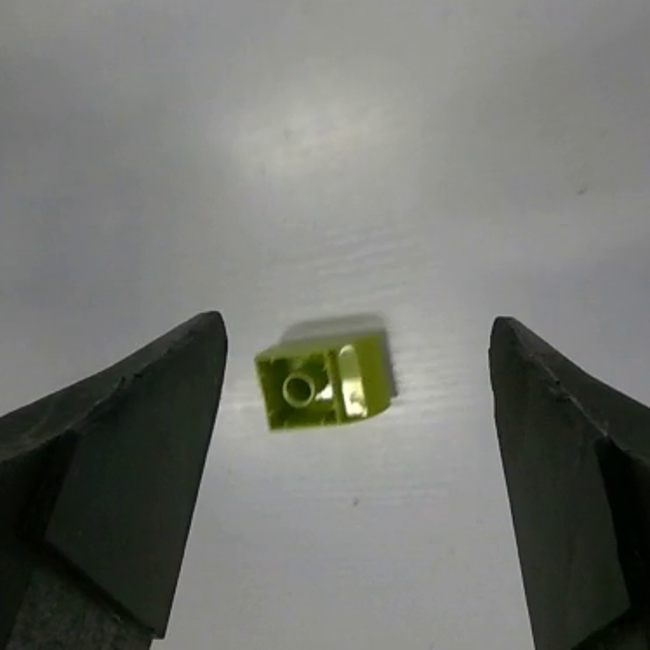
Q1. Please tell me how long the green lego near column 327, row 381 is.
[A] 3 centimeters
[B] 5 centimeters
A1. B

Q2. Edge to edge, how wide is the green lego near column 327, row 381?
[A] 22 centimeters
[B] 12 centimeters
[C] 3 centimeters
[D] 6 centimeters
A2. C

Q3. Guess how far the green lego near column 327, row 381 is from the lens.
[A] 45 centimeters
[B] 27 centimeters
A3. B

